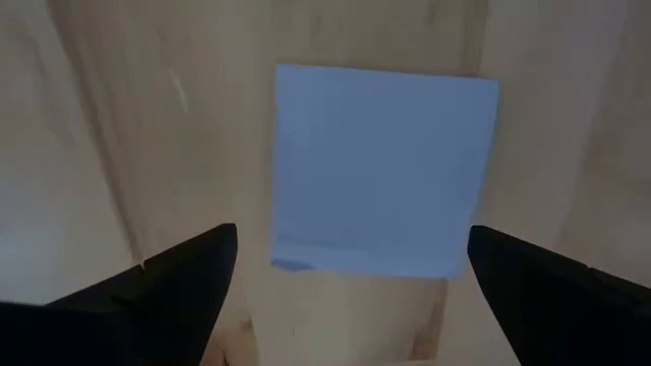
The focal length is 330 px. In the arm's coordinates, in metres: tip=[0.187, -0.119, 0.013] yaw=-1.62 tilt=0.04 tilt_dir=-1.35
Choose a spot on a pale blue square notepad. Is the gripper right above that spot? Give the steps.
Pale blue square notepad: pixel (381, 167)
Spot straight below the gripper: (350, 211)
Offset right in the picture: about 0.012 m
Offset up in the picture: about 0.019 m
Picture right, in the arm's axes = (cos(yaw), sin(yaw)) = (cos(-1.62), sin(-1.62)) = (-0.049, -0.999)
Picture up, in the arm's axes = (-sin(yaw), cos(yaw)) = (0.999, -0.049)
Move = offset right * picture right + offset up * picture up = 0.012 * (-0.049, -0.999) + 0.019 * (0.999, -0.049) = (0.018, -0.013) m
Target = tip + move = (0.187, -0.119) + (0.018, -0.013) = (0.205, -0.132) m
Length of the move = sqrt(0.018^2 + (-0.013)^2) = 0.022 m
Lined up (within 0.02 m)? 0.022 >= 0.02, so no
